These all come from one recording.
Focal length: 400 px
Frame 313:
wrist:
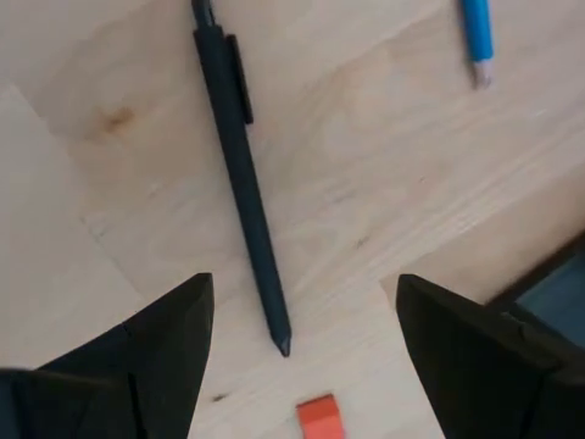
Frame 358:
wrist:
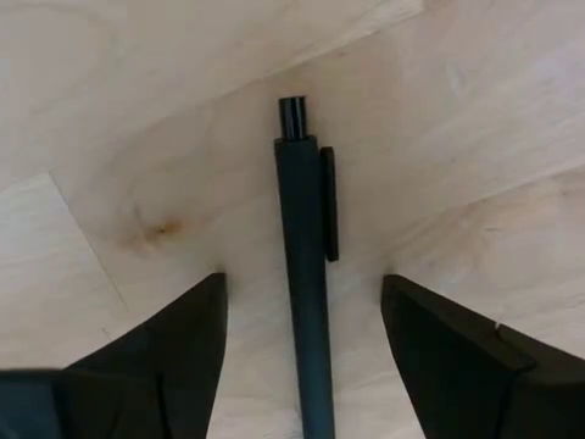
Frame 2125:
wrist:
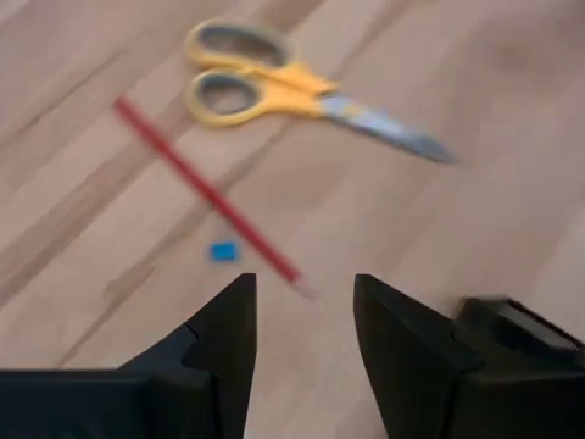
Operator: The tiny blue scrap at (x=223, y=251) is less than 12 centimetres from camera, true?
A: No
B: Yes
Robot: A
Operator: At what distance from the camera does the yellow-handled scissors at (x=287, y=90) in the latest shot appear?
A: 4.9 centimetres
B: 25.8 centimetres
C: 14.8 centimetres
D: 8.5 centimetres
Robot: B
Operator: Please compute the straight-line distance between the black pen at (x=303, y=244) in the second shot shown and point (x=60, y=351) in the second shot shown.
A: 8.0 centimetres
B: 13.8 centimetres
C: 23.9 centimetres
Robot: A
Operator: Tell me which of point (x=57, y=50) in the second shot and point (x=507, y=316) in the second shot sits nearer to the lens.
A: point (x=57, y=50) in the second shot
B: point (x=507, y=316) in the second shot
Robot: A
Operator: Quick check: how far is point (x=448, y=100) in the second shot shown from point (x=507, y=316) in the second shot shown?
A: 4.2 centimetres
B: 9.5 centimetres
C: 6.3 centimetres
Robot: C
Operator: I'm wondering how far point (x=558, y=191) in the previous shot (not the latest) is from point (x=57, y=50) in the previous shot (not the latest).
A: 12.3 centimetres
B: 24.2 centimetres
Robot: A
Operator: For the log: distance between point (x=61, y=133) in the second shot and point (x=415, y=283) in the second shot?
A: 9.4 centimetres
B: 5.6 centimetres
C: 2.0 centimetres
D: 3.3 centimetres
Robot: A
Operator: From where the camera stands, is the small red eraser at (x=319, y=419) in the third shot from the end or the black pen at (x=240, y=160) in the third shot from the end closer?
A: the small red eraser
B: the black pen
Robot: B
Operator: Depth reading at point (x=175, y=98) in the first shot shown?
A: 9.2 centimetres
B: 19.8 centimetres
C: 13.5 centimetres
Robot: C
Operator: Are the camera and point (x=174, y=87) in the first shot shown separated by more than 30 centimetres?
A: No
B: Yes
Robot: A
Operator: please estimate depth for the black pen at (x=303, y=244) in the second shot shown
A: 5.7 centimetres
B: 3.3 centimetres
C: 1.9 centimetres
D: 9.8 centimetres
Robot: D
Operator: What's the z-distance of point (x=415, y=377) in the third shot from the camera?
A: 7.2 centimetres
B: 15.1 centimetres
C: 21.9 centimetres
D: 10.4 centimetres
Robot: A
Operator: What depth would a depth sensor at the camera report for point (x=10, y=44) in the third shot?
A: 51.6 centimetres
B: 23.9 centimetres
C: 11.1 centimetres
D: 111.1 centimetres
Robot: B
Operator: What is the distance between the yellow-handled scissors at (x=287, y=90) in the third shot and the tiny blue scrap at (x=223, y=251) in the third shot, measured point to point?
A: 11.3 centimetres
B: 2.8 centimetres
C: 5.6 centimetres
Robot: A
